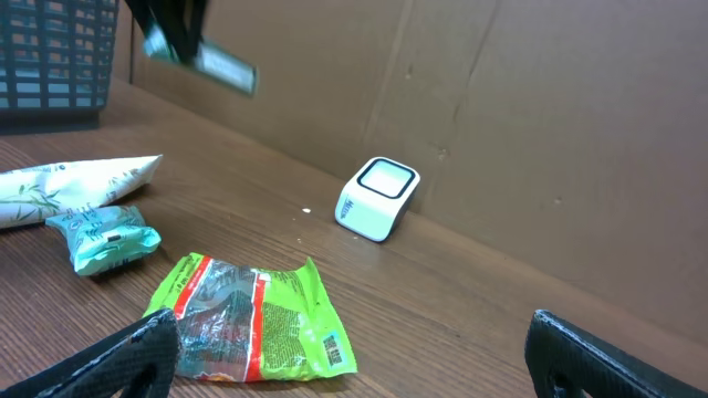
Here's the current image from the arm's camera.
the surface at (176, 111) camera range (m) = 0.834
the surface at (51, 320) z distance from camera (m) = 0.282
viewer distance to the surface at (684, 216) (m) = 0.484
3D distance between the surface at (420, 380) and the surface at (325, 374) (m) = 0.096
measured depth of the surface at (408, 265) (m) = 0.490
